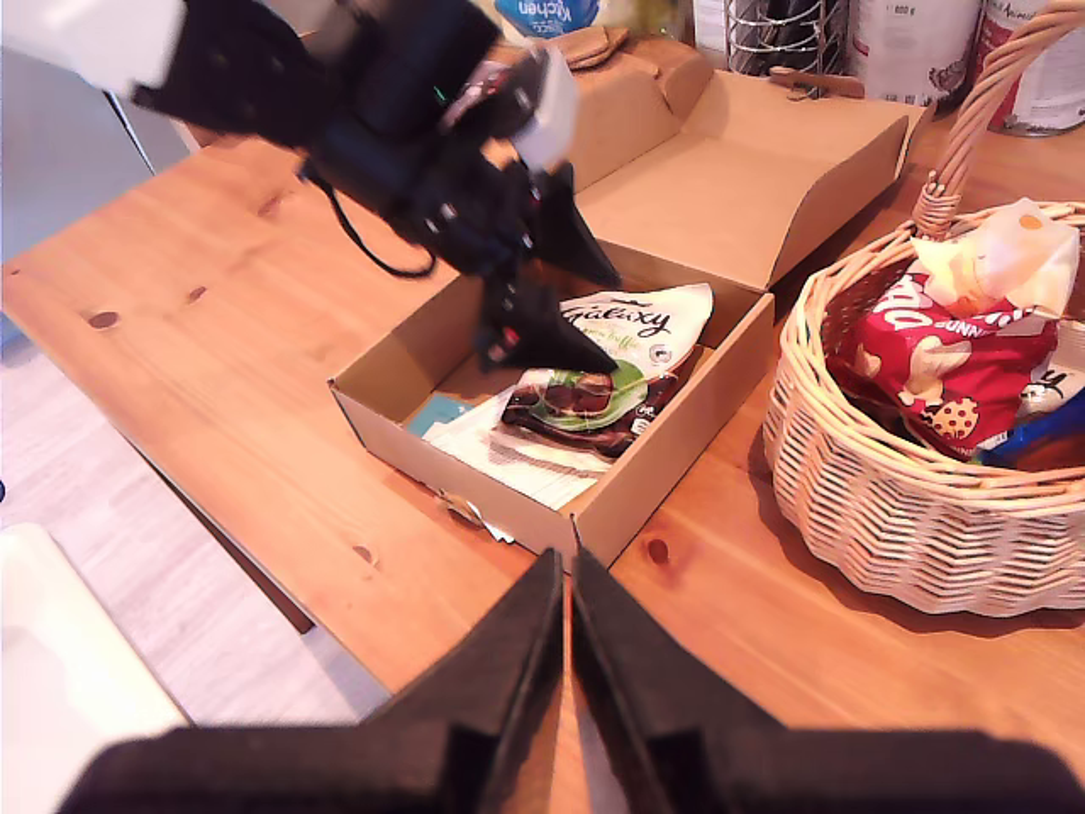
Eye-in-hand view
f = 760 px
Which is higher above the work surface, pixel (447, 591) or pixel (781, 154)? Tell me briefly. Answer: Pixel (781, 154) is higher.
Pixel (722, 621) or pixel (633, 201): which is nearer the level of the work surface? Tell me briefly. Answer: Pixel (722, 621) is lower.
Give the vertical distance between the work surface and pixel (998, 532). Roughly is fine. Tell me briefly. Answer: Its height is 4 inches.
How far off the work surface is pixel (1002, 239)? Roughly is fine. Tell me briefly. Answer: It's 6 inches up.
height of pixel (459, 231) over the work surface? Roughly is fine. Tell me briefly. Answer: Its height is 6 inches.
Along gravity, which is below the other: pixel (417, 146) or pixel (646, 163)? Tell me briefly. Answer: It's pixel (646, 163).
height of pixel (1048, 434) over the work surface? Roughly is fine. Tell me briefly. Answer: It's 5 inches up.
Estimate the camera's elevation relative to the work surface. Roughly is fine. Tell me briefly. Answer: The camera is at 15 inches.
